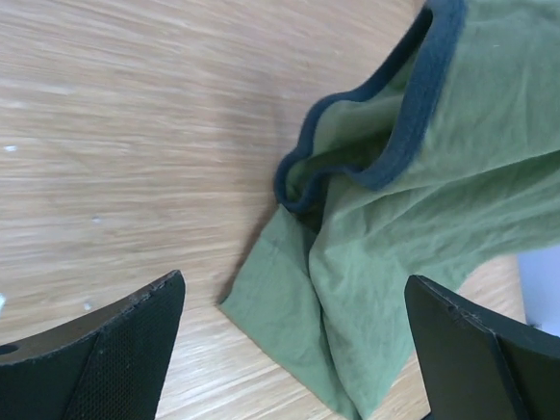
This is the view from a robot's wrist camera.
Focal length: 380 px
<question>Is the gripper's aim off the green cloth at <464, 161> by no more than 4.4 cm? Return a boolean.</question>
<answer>False</answer>
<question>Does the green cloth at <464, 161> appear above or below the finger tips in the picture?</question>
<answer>The green cloth at <464, 161> appears above the finger tips in the picture.</answer>
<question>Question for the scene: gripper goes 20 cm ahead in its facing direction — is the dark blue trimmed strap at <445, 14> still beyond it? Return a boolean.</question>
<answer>False</answer>
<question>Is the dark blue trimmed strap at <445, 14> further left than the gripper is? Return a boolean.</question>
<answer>False</answer>
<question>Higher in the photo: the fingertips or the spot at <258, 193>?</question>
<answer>In the photo, the spot at <258, 193> appears higher than the fingertips.</answer>
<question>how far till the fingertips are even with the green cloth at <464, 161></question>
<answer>Estimated 7.7 cm.</answer>
